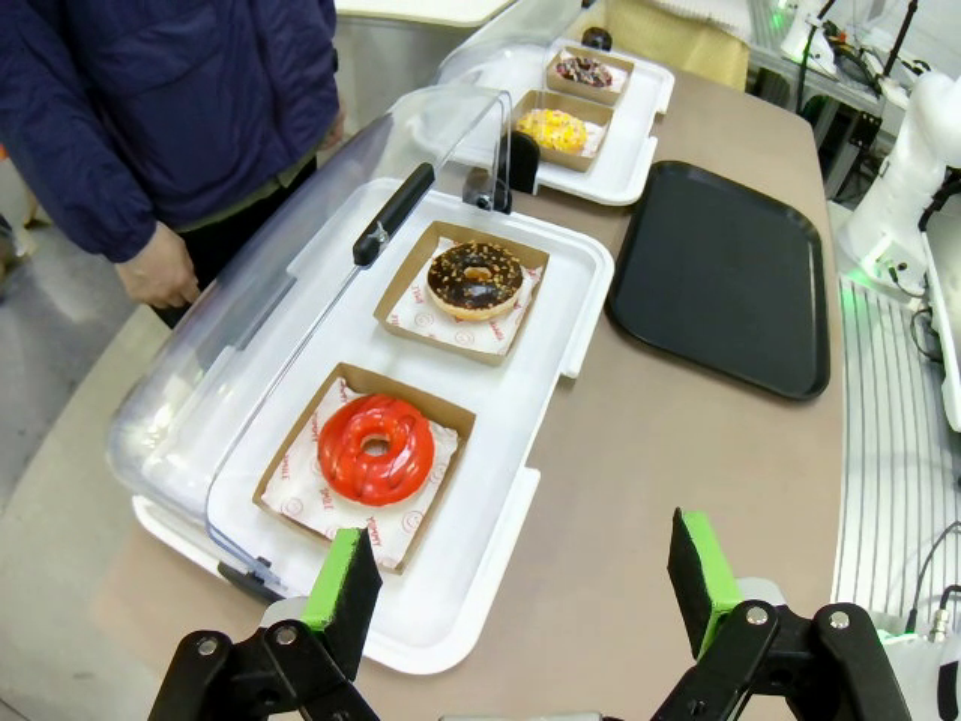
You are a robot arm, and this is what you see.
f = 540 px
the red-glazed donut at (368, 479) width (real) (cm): 8.9
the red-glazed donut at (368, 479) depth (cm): 39.4
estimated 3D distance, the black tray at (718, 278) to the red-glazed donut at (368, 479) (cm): 45.1
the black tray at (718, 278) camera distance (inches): 23.2
